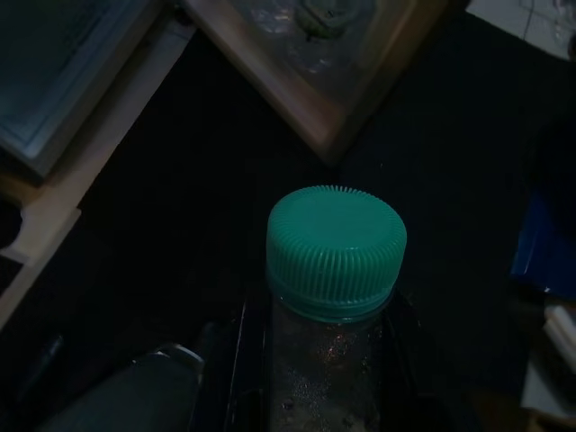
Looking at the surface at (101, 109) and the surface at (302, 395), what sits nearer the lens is the surface at (302, 395).
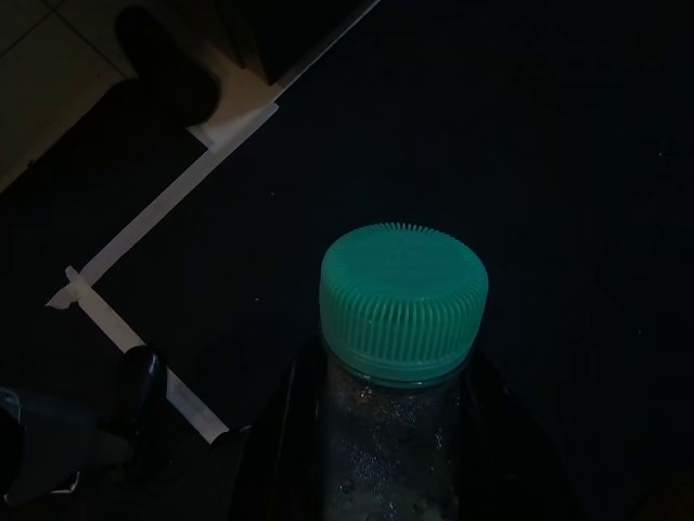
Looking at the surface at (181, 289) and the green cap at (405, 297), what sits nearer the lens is the green cap at (405, 297).
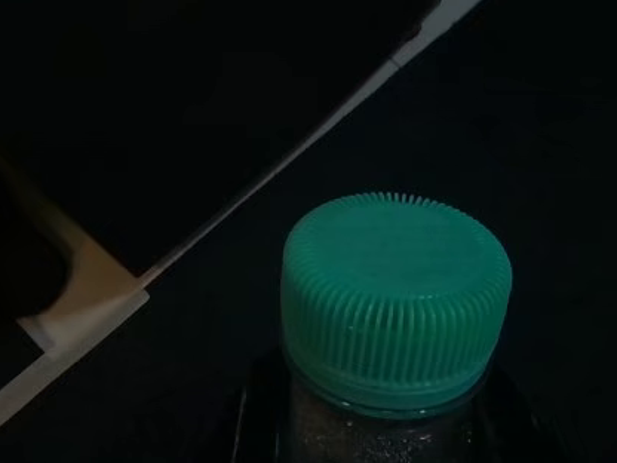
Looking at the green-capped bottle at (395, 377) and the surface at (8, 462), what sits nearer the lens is the green-capped bottle at (395, 377).
